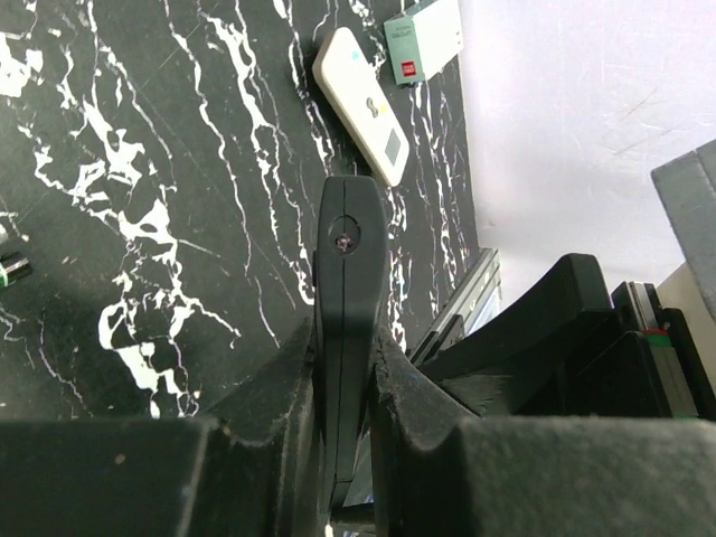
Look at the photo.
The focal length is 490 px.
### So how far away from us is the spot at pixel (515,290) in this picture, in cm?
79.2 cm

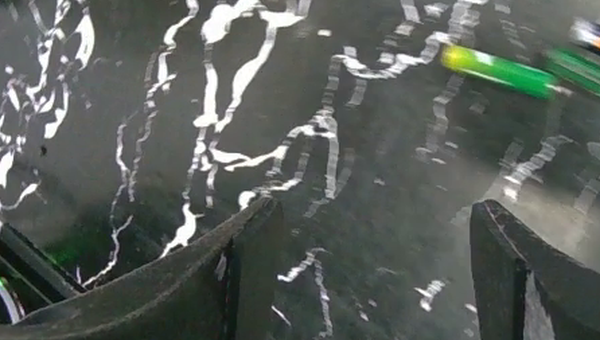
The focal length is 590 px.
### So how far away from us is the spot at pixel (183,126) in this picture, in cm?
31.0 cm

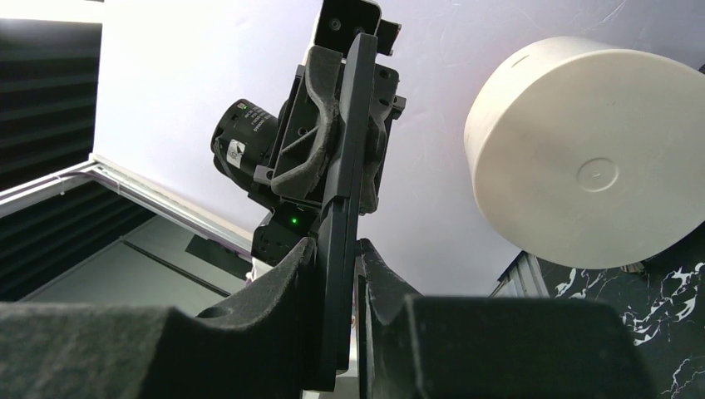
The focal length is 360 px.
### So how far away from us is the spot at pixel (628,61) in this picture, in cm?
31.2 cm

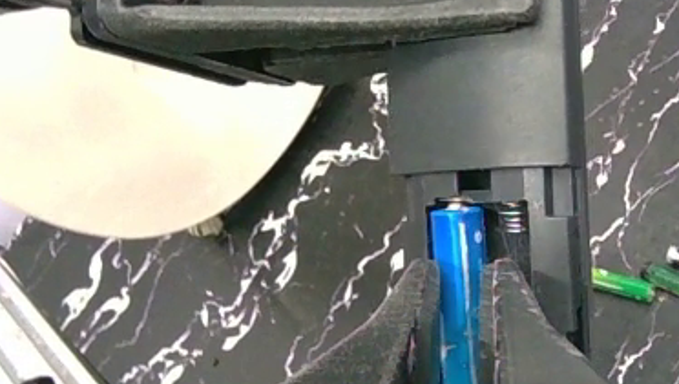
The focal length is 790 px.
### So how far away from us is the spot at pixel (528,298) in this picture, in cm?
11.6 cm

